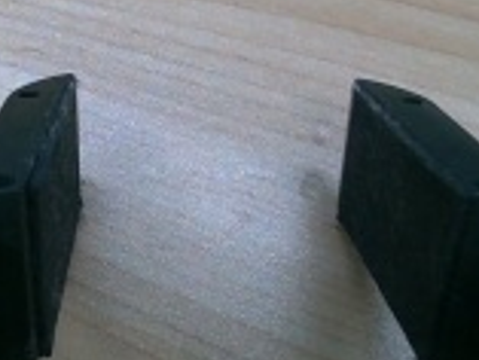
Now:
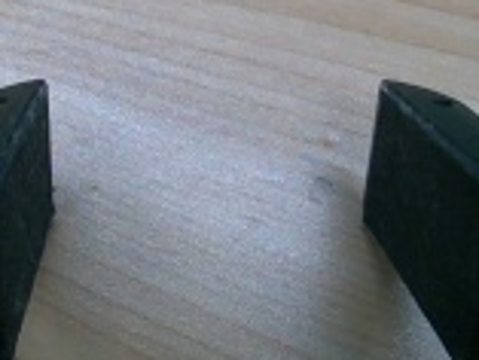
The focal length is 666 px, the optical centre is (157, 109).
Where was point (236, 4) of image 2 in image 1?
[228, 3]
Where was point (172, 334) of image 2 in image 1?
[165, 327]
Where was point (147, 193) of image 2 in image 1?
[141, 189]
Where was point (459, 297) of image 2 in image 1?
on the gripper
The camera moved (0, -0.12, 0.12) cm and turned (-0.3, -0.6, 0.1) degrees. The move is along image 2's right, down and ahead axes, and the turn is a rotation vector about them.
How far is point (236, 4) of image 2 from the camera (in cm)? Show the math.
Same point in image 1: (228, 3)
Lens distortion: small
Corrected for the turn = (228, 3) rotated by (0.3, 0.6, -0.1) degrees = (235, -1)
Parallax in y = -1 − 4 = -5 px, too small to triangulate
Estimated depth ≈ 12.8 cm
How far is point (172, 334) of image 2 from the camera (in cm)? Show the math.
Same point in image 1: (165, 327)
Lens distortion: small
Corrected for the turn = (165, 327) rotated by (0.3, 0.6, -0.1) degrees = (172, 323)
Parallax in y = 323 − 334 = -11 px
Pixels from centre = 323 − 109 = 214 px
Depth = (focal length × move down − pixels from centre × move ahead) ÷ parallax = (666 × (-0.12) − 214 × 0.12) ÷ (-11) = (-79.92 − 25.68) ÷ (-11) = -105.6 ÷ (-11) = 9.6 cm
